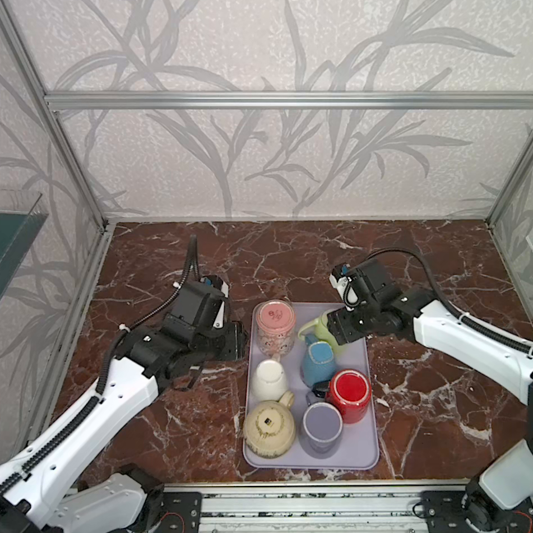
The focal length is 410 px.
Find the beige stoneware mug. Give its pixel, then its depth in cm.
(269, 426), 77.3 cm
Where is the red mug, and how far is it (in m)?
(350, 391), 0.825 m
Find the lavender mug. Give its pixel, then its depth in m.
(323, 422), 0.779 m
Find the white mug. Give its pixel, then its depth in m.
(269, 380), 0.815 m
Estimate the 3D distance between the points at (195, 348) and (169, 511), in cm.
36.8
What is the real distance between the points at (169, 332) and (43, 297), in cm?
58.3
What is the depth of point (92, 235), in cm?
125.9
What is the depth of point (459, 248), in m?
1.177
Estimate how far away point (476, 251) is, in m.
1.174
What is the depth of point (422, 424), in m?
0.864
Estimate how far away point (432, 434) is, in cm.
85.1
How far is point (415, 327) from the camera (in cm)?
60.9
